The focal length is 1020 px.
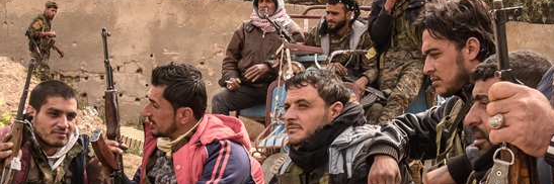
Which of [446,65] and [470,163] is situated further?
[446,65]

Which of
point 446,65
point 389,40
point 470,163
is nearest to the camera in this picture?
point 470,163

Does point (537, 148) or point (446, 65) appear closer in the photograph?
point (537, 148)

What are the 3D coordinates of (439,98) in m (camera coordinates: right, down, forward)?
(1.13, 0.05, 7.15)

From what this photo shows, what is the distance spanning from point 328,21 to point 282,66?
0.77 m

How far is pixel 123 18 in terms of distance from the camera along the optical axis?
14.0 meters

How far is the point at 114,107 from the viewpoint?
580 centimetres

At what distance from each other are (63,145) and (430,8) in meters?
2.11

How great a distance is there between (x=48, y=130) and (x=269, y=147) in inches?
89.0

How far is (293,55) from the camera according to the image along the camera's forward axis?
8609mm

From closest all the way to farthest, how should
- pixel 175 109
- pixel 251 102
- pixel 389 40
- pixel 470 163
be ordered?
pixel 470 163
pixel 175 109
pixel 389 40
pixel 251 102

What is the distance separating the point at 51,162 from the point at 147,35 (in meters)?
8.50

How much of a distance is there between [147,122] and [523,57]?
7.59ft

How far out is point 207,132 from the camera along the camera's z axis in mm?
5592

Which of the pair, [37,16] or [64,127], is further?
[37,16]

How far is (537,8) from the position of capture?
51.0 feet

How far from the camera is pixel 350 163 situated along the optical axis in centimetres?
481

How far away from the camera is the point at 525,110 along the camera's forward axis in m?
2.61

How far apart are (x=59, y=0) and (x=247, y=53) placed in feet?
16.8

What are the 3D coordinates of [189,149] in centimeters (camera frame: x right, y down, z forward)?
(-48, 31, 560)

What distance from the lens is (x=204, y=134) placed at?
5584 millimetres

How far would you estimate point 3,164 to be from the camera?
5.27m

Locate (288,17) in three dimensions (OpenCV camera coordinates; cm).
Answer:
(11, -73, 1005)
